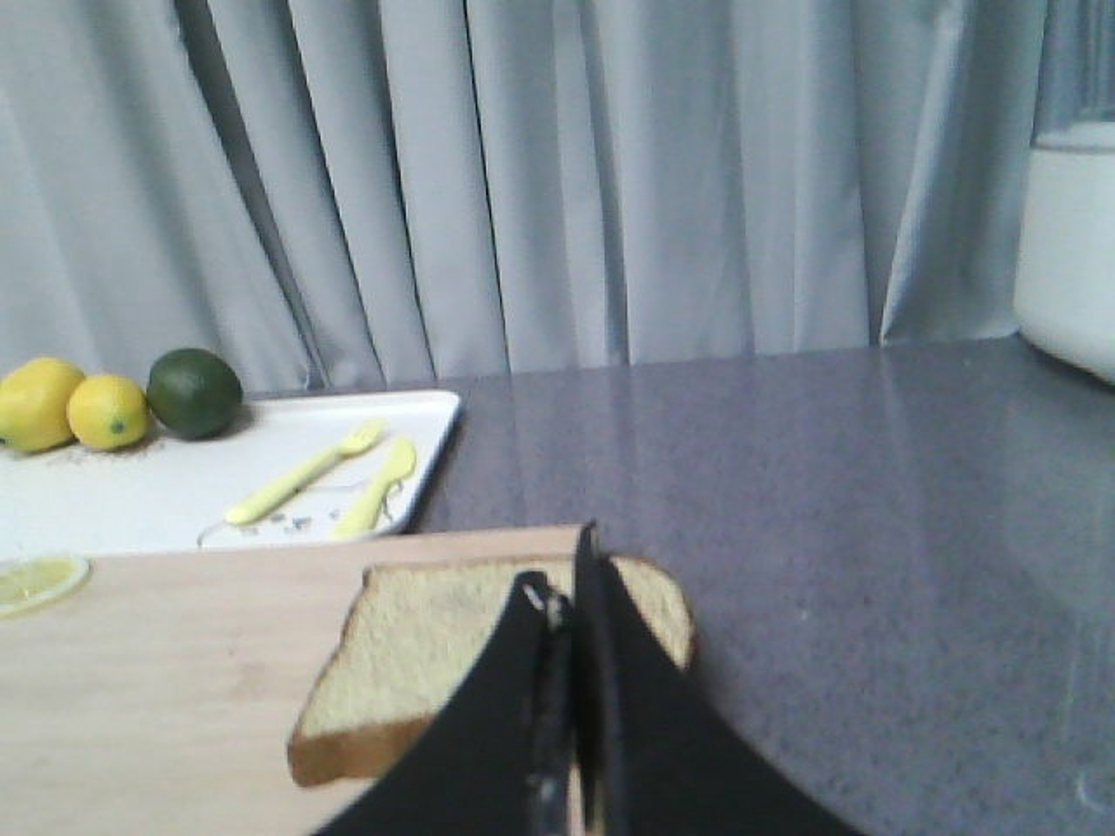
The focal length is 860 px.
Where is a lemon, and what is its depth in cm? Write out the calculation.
Location: (107, 410)
Edge pixels: (98, 375), (116, 446)
Span in pixels = √((116 - 98)² + (446 - 375)²) = 73 px
Actual span ≈ 5.8 cm
Depth = focal length · actual span / span in pixels = 860 · 5.8 / 73 = 68.3 cm
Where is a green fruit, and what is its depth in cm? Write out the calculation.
Location: (195, 392)
Edge pixels: (160, 358), (228, 426)
Span in pixels = √((228 - 160)² + (426 - 358)²) = 96 px
Actual span ≈ 7.4 cm
Depth = focal length · actual span / span in pixels = 860 · 7.4 / 96 = 66.3 cm
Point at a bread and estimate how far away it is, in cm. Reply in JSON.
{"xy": [420, 622], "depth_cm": 34.9}
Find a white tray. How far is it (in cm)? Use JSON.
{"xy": [161, 495], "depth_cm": 58.7}
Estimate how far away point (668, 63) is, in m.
0.699
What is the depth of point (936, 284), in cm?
76.0
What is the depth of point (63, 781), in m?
0.304
